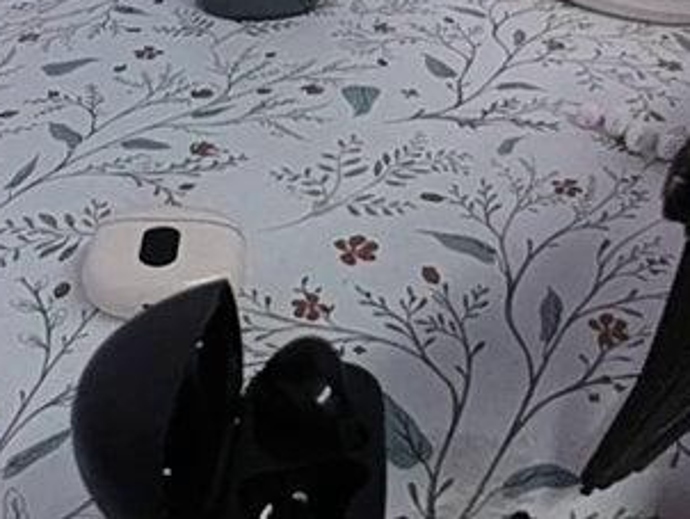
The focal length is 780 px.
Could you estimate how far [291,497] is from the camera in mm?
91

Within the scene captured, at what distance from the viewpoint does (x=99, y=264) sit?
0.240 meters

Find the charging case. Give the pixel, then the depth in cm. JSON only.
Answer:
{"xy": [266, 501], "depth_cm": 9.0}

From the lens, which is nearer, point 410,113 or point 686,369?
point 686,369

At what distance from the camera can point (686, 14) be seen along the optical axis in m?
0.497

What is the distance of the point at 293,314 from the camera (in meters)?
0.258

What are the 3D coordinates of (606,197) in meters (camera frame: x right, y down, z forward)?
(0.114, -0.025, 0.325)

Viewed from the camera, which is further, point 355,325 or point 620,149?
point 620,149

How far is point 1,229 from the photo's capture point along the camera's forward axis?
0.280m

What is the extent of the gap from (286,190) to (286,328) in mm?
80

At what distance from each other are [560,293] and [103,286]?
0.516ft

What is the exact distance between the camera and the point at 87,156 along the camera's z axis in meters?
0.324

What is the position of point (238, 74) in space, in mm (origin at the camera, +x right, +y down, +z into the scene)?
(-55, -96, 394)

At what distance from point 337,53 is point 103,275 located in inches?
9.13

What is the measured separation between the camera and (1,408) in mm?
215

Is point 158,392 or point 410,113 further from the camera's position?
point 410,113

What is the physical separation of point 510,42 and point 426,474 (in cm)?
31.5

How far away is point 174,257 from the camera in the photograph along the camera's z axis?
24.1 centimetres
